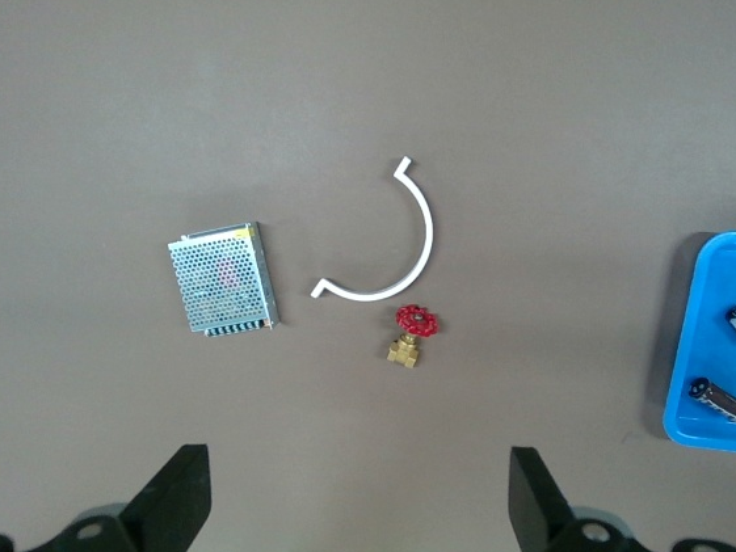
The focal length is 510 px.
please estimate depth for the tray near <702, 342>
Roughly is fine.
roughly 60 centimetres
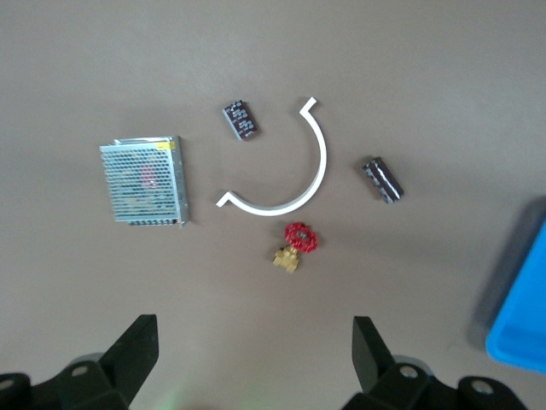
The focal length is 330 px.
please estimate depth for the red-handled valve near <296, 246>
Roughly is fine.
roughly 46 centimetres
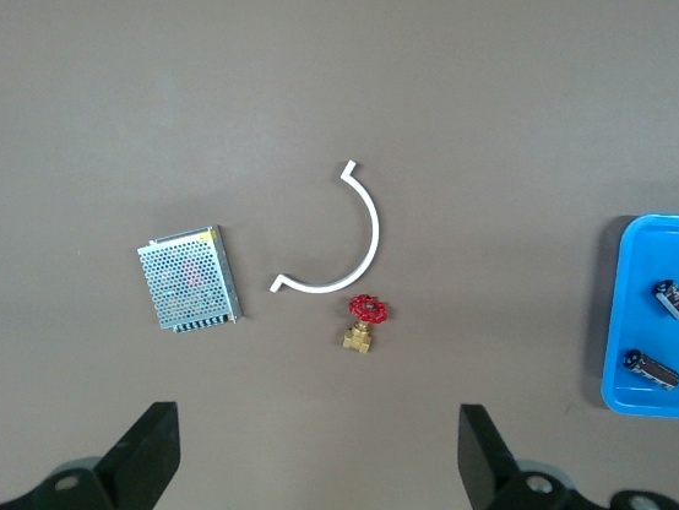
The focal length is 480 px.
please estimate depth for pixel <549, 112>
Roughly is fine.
roughly 59 centimetres
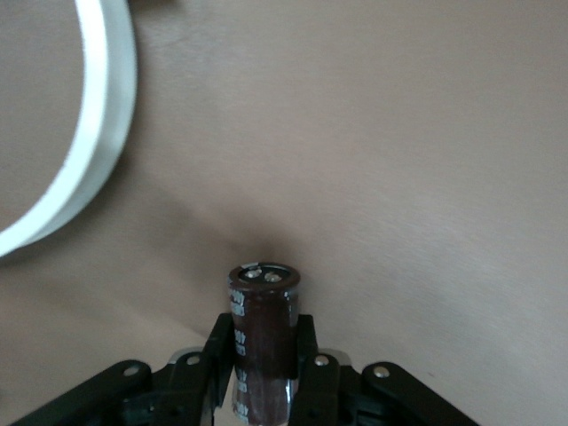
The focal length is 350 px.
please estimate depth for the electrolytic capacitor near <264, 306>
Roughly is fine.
roughly 13 centimetres
